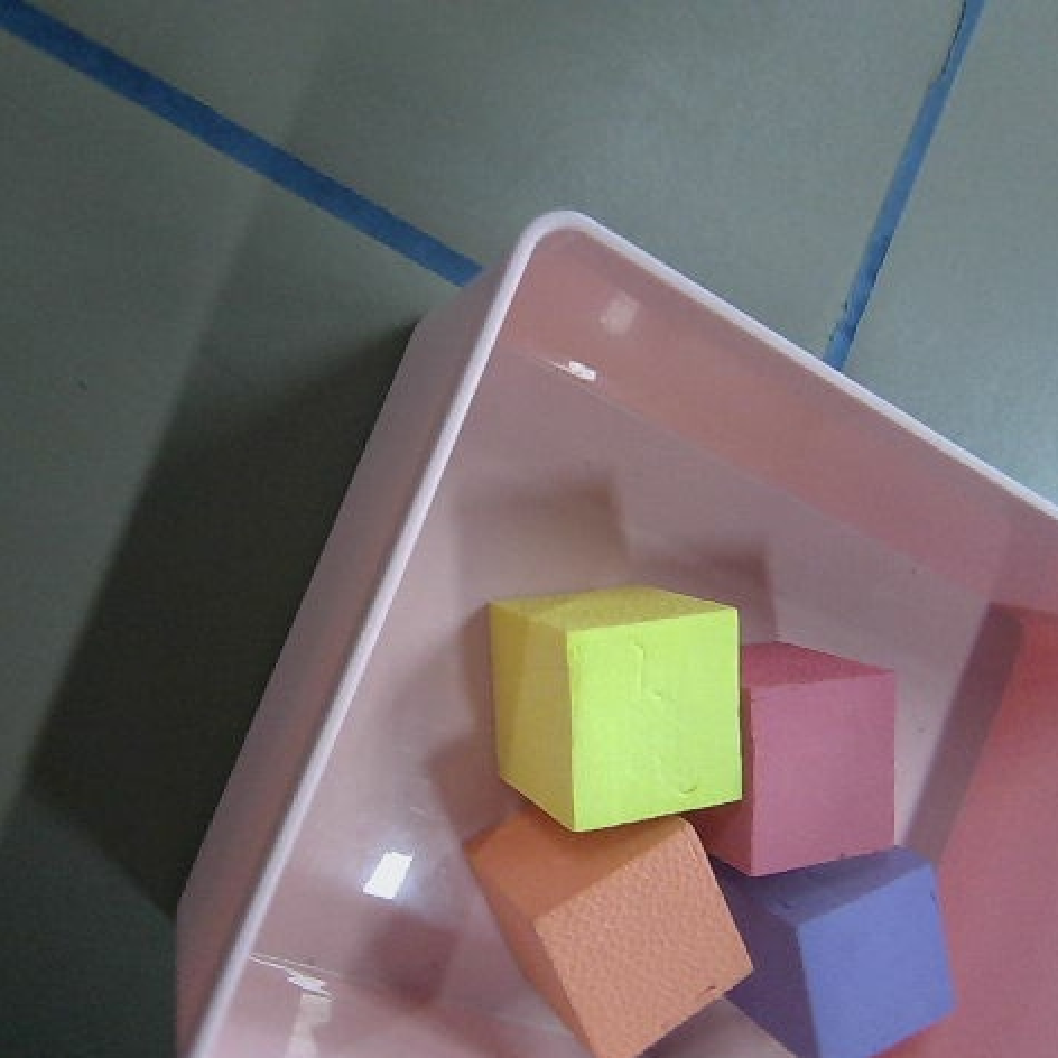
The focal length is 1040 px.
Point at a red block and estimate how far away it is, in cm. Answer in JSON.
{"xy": [819, 711], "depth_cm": 34.4}
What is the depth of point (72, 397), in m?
0.31
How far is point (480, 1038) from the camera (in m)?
0.37
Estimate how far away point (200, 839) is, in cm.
33.6
